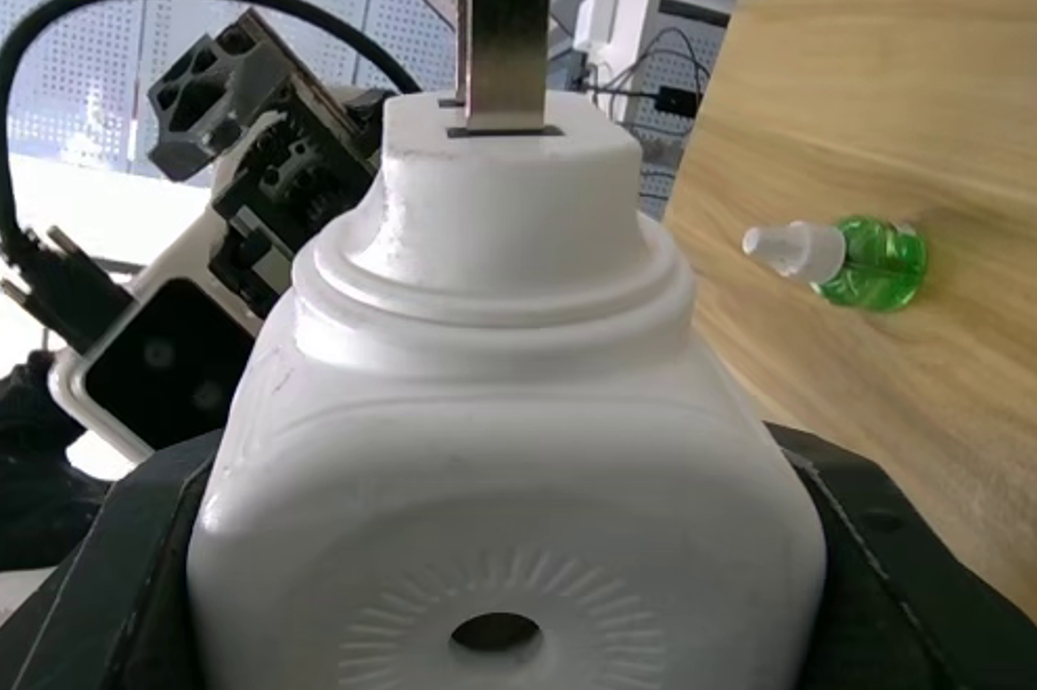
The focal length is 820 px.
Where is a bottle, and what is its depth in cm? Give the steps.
Position in the image: (862, 262)
Edges: (743, 241), (924, 273)
Size in pixels = √((924 - 743)² + (273 - 241)²) = 184 px
Actual size ≈ 9.5 cm
Depth = focal length × actual size / size in pixels = 820 × 9.5 / 184 = 42.3 cm
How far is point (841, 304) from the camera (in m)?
0.424
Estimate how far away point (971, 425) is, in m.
0.368
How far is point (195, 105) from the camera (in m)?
0.186
